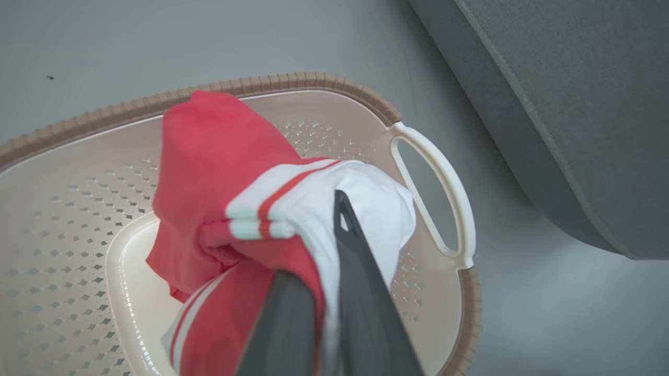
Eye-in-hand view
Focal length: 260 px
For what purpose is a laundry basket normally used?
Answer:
It is normally used to hold or carry clothes and linens.
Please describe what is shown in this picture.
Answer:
A dark gripper is holding a red and white garment over a pale perforated basket, with a grey upholstered piece of furniture nearby.
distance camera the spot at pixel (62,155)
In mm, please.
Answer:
146
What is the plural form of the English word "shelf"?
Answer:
The plural form of "shelf" is "shelves".
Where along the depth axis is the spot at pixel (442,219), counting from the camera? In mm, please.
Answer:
364
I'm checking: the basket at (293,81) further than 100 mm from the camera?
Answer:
yes
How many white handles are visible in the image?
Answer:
One white handle.
